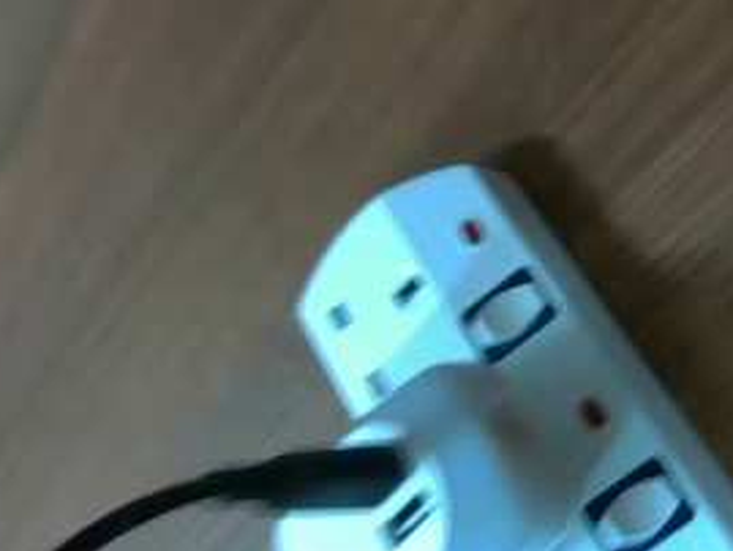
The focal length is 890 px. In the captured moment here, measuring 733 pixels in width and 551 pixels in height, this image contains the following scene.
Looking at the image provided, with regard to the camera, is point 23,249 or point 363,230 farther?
point 23,249

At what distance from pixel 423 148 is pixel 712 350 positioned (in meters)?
0.103

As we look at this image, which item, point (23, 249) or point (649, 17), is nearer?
point (649, 17)

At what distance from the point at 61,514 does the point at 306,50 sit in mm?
220

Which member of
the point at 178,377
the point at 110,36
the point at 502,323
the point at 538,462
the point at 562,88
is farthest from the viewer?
the point at 110,36

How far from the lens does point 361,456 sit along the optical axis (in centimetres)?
16.7

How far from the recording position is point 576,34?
0.218 meters

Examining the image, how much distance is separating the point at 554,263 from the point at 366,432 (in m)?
0.062

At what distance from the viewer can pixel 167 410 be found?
33.5cm

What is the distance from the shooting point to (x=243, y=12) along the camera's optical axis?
316 mm

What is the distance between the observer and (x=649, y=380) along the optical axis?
0.618 ft

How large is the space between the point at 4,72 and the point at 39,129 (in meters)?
0.029

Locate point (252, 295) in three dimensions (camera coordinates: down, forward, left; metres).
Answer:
(0.007, 0.304, 0.035)

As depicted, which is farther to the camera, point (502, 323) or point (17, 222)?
point (17, 222)

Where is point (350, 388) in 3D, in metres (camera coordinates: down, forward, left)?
(0.029, 0.232, 0.003)

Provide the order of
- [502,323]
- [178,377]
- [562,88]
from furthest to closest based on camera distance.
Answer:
[178,377] > [562,88] > [502,323]

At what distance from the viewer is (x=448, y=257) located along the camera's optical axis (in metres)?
0.213

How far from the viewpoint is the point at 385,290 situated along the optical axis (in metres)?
0.223

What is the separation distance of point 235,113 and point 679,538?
211 millimetres

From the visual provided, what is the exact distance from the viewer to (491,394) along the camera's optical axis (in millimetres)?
173

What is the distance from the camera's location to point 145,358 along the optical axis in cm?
34.7

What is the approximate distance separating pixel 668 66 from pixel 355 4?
0.362ft

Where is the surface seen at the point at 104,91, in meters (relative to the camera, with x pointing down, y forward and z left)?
(-0.070, 0.378, 0.098)
